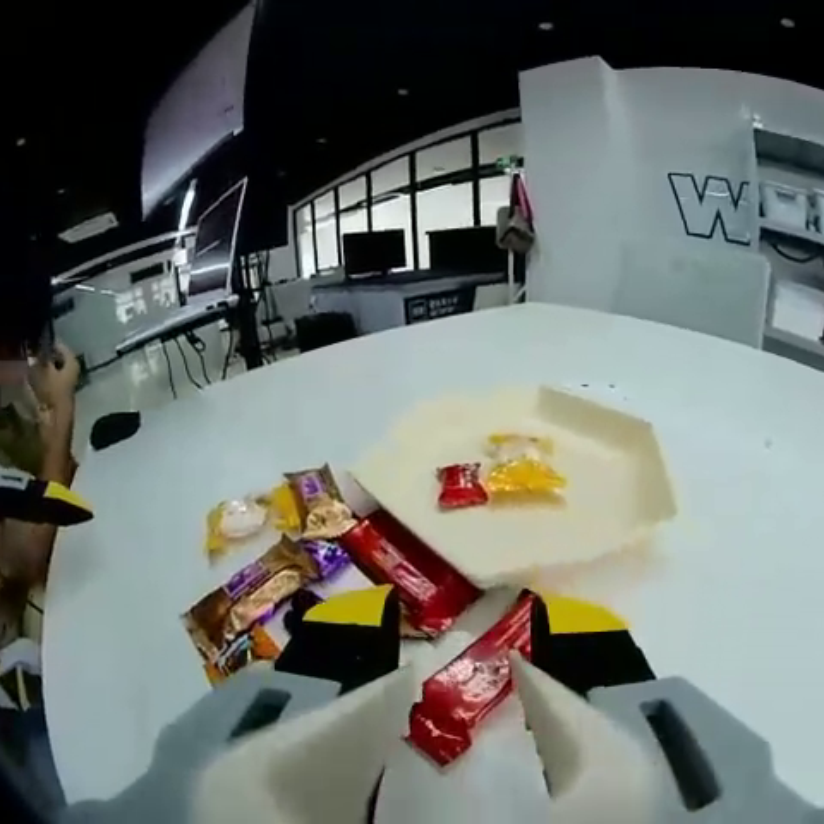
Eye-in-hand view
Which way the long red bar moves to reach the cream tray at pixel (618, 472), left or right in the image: right.
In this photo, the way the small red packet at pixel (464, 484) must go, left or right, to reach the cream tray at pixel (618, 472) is right.
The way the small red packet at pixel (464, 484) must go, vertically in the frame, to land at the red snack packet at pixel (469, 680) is down.
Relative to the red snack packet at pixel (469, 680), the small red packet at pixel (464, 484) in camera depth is farther.
